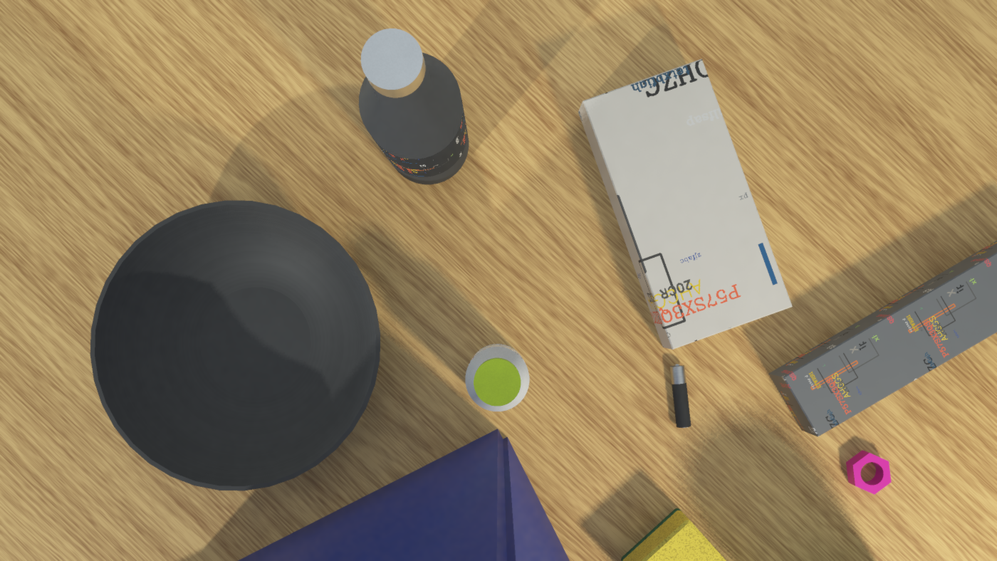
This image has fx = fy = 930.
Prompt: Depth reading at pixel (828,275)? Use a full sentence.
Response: The estimated depth of pixel (828,275) from the camera is 68.0cm.

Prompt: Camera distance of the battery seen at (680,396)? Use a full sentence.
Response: Seen from the camera, the battery seen at (680,396) lies at a depth of 66.7cm.

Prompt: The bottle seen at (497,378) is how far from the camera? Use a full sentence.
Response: The scene depth at the bottle seen at (497,378) is 59.1cm.

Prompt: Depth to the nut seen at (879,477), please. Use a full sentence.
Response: Seen from the camera, the nut seen at (879,477) lies at a depth of 66.7cm.

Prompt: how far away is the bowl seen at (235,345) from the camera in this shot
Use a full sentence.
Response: From the lens, the bowl seen at (235,345) is about 67.4cm away.

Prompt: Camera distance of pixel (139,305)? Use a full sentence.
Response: Pixel (139,305) appears at a camera distance of 65.1cm.

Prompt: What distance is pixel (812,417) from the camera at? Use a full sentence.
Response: Along the camera's viewing axis, pixel (812,417) is 64.1cm out.

